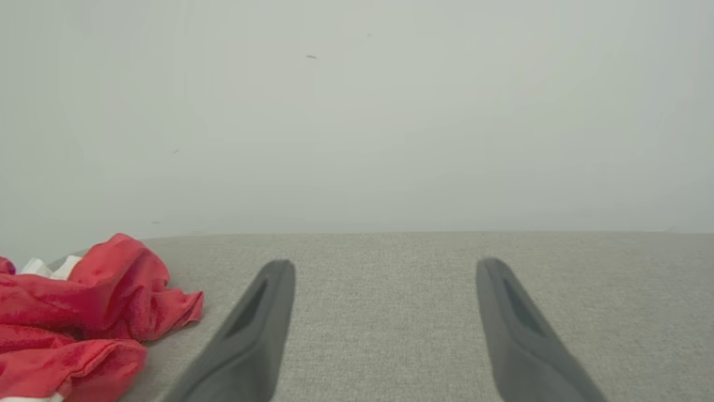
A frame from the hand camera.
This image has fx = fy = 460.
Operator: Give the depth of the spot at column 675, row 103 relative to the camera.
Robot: 22 inches
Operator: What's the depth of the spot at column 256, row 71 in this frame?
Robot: 25 inches
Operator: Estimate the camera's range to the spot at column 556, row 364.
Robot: 3 inches
